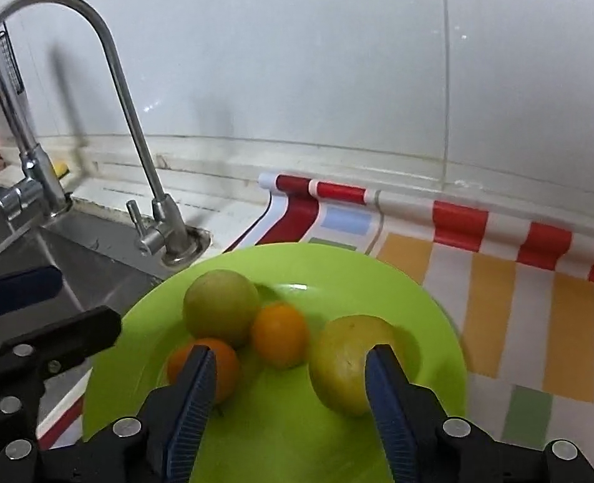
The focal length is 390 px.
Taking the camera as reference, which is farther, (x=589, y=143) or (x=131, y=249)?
(x=131, y=249)

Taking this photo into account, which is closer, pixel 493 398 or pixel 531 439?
pixel 531 439

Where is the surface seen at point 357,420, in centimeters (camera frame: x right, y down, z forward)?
(3.2, 9.4, 18.4)

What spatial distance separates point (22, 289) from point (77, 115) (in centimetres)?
43.7

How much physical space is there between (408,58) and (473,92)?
0.051m

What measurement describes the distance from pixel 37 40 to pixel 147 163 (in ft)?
1.253

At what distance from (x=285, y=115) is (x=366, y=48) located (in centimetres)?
9.8

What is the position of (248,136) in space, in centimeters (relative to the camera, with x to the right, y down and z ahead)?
(-4.6, -10.1, 35.7)

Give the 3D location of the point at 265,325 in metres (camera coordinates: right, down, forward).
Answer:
(-0.018, 0.048, 0.216)

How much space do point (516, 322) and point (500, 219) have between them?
0.247 feet

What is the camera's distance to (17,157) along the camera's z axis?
67.6 cm

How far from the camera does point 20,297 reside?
151 mm

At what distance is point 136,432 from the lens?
0.072 metres

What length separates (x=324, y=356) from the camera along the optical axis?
179 millimetres

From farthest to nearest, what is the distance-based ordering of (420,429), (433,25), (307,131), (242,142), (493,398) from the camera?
1. (242,142)
2. (307,131)
3. (433,25)
4. (493,398)
5. (420,429)

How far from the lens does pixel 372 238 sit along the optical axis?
0.311 metres

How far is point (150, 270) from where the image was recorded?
0.348 m

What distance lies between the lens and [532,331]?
0.213 meters

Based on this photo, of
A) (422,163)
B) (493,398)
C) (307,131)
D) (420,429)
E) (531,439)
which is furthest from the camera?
(307,131)

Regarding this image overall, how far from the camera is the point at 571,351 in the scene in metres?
0.193

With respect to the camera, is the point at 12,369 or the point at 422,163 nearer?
the point at 12,369

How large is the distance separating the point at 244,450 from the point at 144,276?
216 millimetres

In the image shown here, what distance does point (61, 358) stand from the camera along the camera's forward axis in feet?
0.372
